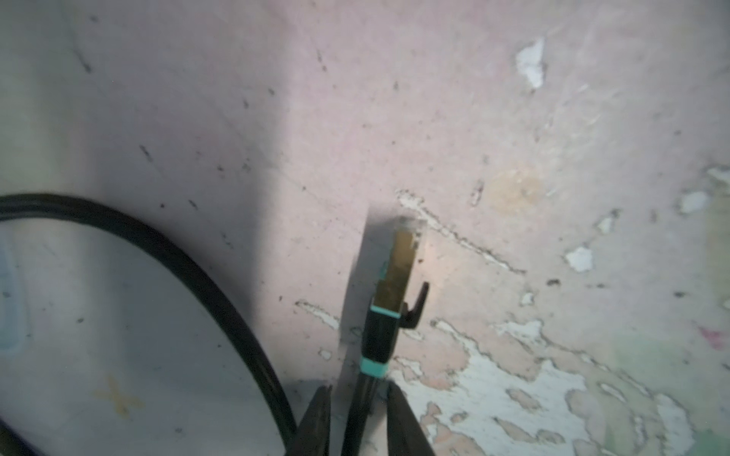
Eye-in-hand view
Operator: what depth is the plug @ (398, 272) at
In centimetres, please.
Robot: 6.8 cm
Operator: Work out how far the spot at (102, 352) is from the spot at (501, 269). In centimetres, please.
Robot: 15.2 cm
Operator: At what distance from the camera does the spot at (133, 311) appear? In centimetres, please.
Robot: 9.4 cm
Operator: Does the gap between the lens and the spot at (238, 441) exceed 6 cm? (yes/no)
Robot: Yes
